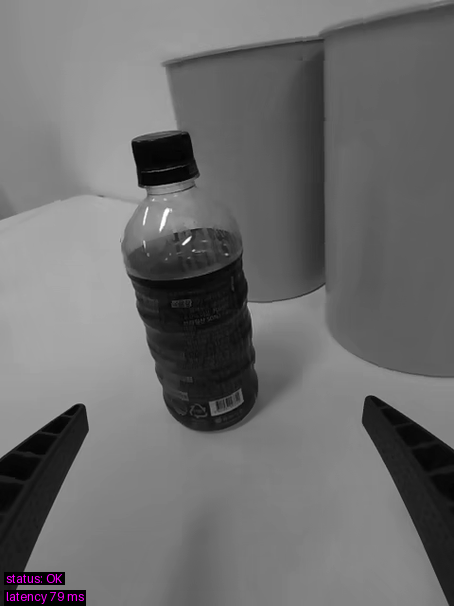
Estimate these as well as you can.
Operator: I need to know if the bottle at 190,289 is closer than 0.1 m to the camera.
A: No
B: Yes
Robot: A
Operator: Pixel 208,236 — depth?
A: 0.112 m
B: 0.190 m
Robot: B
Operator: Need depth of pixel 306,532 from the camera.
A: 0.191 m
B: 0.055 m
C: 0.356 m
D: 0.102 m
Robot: A
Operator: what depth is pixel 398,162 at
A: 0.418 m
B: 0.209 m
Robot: B
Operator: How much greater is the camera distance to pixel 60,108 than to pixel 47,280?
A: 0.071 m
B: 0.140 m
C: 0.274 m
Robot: C
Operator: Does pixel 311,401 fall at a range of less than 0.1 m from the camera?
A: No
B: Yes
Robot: A
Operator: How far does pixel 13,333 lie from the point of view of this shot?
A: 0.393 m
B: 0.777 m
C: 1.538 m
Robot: A
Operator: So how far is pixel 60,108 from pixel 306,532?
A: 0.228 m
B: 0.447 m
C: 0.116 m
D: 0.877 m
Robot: D
